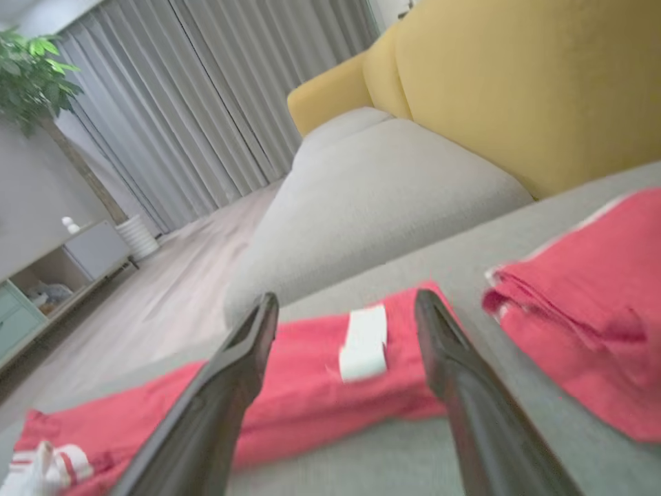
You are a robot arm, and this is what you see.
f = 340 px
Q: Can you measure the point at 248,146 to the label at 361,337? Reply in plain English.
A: Measured in 3D, the distance from the point at 248,146 to the label at 361,337 is 143.0 inches.
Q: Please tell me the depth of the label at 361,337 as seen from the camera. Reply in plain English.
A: The camera depth at the label at 361,337 is 8.1 inches.
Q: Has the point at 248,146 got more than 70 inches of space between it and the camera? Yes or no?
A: Yes.
